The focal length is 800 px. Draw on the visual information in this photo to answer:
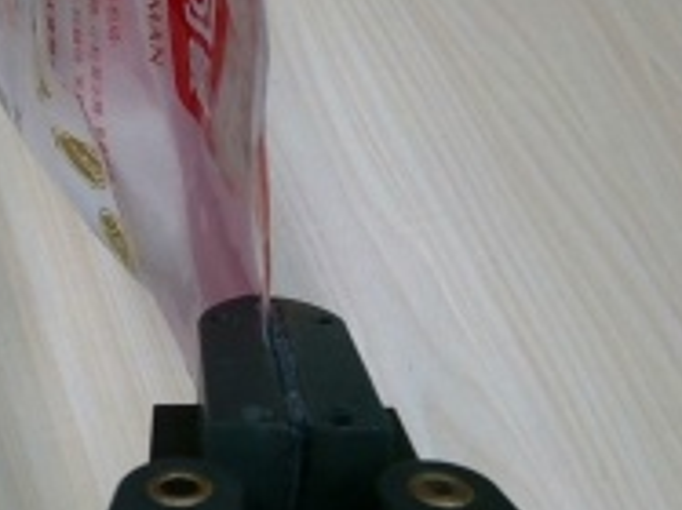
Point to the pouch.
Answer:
[155,56]

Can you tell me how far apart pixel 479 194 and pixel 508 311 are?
0.056 metres

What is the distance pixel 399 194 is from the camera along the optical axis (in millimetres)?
364

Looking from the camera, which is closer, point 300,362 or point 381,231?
point 300,362

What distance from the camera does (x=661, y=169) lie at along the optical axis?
0.408 meters

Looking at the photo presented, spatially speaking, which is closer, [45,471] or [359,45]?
[45,471]

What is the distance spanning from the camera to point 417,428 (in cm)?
32.4

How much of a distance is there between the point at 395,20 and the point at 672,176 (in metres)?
0.150

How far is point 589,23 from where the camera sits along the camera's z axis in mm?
433

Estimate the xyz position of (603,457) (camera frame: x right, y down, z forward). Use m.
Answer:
(0.105, 0.083, 0.341)

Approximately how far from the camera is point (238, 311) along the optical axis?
110mm

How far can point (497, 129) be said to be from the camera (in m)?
0.393

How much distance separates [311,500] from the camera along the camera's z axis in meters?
0.080

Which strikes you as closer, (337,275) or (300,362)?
(300,362)

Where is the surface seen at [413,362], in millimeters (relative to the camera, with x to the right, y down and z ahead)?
(28, 45, 334)

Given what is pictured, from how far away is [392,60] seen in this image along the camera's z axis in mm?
392

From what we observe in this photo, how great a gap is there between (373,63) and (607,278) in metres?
0.143

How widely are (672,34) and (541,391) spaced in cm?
21.2
